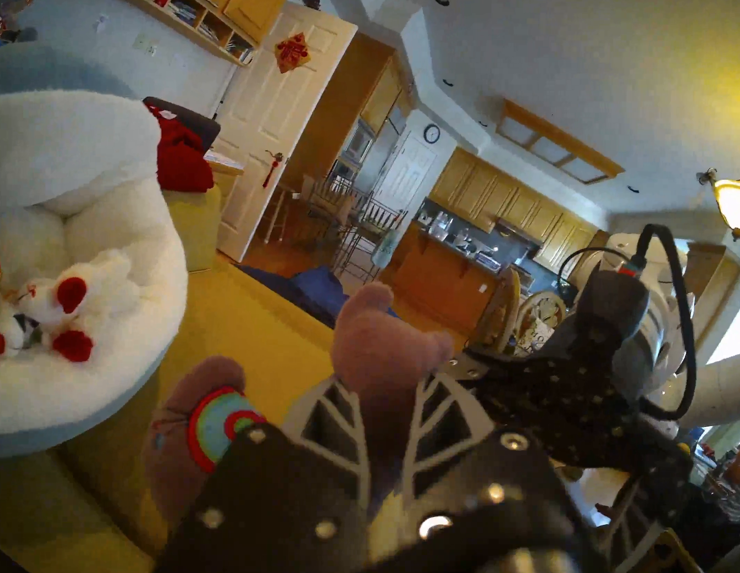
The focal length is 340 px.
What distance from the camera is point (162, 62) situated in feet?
6.090

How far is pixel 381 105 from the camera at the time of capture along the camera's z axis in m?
3.784

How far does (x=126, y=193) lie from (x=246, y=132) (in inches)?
93.09

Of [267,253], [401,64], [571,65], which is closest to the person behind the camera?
[571,65]

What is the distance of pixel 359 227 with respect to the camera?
346.9 cm

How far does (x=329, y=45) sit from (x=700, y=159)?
316.5 centimetres

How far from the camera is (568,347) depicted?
182 mm

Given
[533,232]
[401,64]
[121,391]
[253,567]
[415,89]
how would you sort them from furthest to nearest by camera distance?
[533,232] → [415,89] → [401,64] → [121,391] → [253,567]

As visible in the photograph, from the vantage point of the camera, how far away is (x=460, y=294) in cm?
423.1

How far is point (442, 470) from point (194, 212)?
876 mm

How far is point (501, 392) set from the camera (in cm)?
20.1

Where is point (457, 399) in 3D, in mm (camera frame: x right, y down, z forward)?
(24, 32, 92)

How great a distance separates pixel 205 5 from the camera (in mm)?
1581

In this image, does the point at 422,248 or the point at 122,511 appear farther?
the point at 422,248

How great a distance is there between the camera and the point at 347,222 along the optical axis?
3412 millimetres

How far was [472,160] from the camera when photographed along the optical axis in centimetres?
514.6

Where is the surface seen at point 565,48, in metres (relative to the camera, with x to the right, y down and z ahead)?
(1.463, -1.797, 2.151)

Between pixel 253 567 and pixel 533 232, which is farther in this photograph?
pixel 533 232

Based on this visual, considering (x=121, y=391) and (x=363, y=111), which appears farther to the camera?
(x=363, y=111)

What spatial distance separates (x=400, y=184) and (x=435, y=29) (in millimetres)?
2483

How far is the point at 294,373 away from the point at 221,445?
1.937 feet

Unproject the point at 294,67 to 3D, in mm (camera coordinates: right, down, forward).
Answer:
(-576, -1633, 2346)

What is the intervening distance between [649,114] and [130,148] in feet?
10.979
